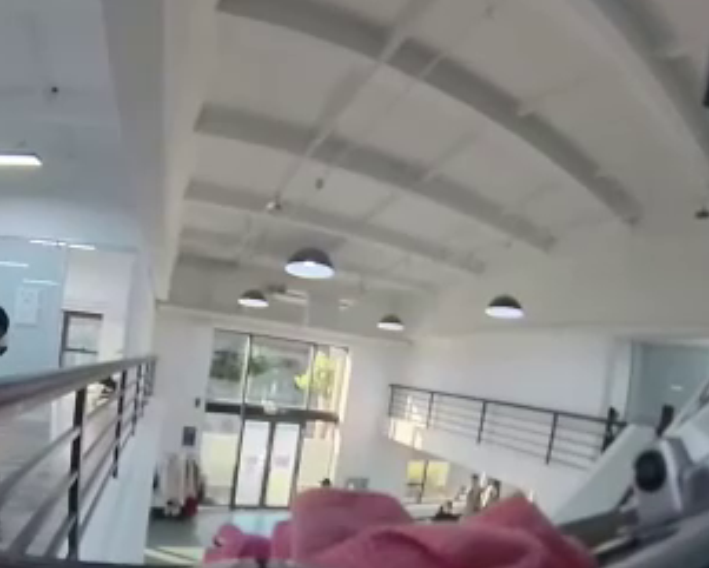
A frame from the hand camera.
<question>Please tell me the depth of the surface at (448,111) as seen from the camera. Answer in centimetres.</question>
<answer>365.7 cm.</answer>
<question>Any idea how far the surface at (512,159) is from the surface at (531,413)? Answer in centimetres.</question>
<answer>388.8 cm.</answer>
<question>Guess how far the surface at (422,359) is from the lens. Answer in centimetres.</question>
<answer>785.2 cm.</answer>
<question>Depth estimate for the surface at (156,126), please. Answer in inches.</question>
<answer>58.1 in.</answer>
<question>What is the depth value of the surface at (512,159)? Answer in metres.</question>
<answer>4.291 m.</answer>
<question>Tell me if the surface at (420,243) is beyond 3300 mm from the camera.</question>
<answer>Yep.</answer>
